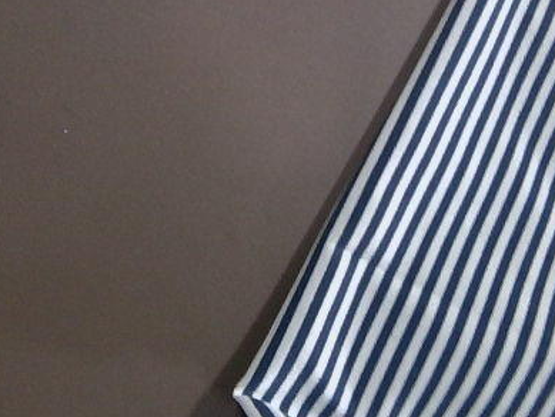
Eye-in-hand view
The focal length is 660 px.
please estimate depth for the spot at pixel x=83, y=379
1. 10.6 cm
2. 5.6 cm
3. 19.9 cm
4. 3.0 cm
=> 3
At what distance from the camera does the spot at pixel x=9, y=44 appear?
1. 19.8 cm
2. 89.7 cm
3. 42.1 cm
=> 1
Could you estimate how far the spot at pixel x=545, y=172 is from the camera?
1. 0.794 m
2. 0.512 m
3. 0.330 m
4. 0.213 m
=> 4
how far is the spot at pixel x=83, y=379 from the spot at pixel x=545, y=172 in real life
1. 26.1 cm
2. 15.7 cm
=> 2
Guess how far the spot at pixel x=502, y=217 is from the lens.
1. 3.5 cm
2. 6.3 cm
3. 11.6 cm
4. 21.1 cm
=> 4
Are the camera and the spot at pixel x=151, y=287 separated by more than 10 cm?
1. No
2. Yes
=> 2
